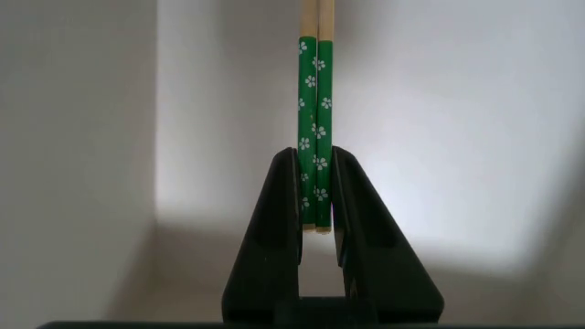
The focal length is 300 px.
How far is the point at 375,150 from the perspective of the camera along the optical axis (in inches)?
9.92

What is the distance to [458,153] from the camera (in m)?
0.251

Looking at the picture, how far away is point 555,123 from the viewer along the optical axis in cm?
23.6

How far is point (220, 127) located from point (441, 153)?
18.5 centimetres

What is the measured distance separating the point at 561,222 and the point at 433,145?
0.117 m

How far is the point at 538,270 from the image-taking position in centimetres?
25.2

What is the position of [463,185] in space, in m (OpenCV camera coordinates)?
(0.152, 0.018, 0.260)

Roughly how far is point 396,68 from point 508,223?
17.7 cm

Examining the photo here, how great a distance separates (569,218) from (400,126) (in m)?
0.149

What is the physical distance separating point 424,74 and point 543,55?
3.37 inches

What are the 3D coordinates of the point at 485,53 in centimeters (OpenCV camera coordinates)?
(14.6, -8.3, 22.1)

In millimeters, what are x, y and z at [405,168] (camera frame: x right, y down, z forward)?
(99, 4, 257)

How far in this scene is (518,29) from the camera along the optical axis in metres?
0.213

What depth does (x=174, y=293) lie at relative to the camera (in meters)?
0.262

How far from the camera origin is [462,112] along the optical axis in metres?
0.238

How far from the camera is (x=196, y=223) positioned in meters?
0.262

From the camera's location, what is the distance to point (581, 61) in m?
0.219

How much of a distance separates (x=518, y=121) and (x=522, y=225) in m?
0.097
